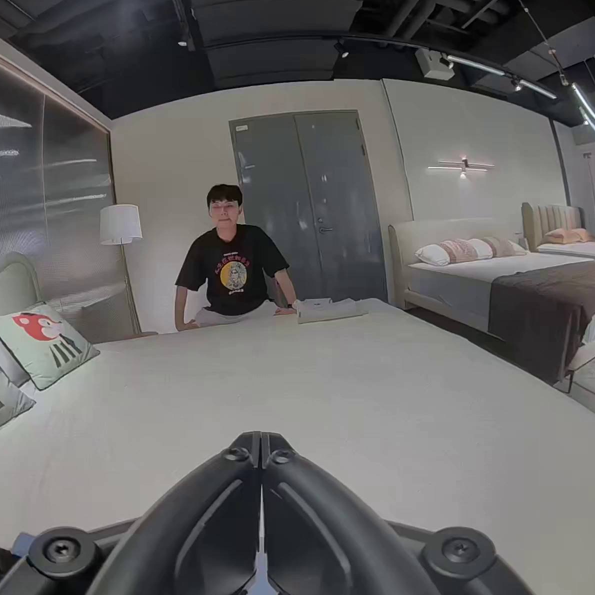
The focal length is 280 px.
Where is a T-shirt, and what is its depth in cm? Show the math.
Pixel: (233, 266)
Edges: (208, 301), (260, 228)
Size in pixels = sqrt((260 - 208)^2 + (301 - 228)^2) = 90 px
Real size ≈ 52.2 cm
Depth = focal length * real size / size in pixels = 280 * 52.2 / 90 = 162.4 cm
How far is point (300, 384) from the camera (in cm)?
68.2
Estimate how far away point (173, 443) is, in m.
0.506
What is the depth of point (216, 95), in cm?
253.5
